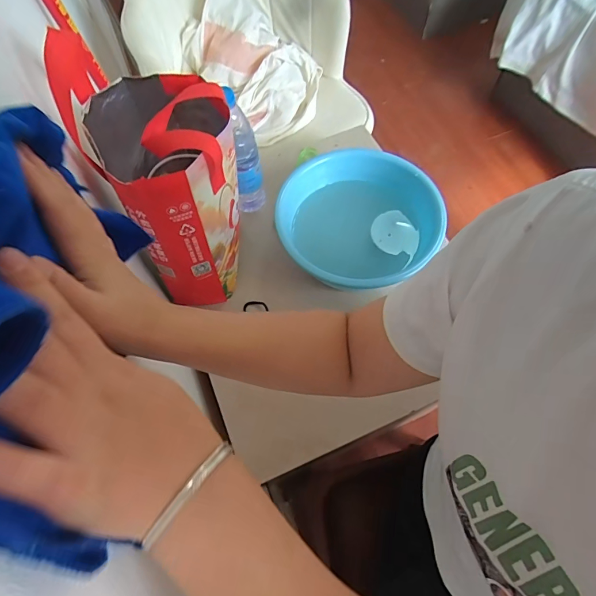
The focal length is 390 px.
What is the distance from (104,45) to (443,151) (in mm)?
1280

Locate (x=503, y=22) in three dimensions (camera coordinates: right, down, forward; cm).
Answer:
(78.6, -105.5, 148.9)

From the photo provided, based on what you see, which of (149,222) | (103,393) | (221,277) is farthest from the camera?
(221,277)

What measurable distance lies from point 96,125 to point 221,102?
0.565ft

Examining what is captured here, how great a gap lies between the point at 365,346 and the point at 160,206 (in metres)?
0.26

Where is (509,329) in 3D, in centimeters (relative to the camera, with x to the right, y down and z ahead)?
(13.6, 2.0, 25.0)

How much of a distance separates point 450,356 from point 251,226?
501 mm

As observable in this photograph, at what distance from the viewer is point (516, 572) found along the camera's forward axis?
0.870 ft

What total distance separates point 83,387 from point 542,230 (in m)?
0.26

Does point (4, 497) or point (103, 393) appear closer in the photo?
point (4, 497)

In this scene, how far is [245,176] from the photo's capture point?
0.63 metres

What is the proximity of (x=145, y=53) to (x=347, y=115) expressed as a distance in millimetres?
497

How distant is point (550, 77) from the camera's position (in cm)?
128.5

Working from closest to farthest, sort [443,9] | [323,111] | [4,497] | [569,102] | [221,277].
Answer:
[4,497]
[221,277]
[323,111]
[569,102]
[443,9]

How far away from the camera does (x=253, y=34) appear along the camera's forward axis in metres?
0.89

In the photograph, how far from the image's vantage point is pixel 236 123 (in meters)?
0.56

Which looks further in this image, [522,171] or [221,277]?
[522,171]

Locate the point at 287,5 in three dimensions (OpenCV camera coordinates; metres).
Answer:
(-0.025, -0.687, 0.915)

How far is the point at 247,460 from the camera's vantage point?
20.57 inches

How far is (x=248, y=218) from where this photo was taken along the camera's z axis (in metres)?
0.71

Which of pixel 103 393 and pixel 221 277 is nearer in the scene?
pixel 103 393

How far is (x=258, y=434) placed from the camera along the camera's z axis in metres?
0.54

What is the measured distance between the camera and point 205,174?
1.376 feet
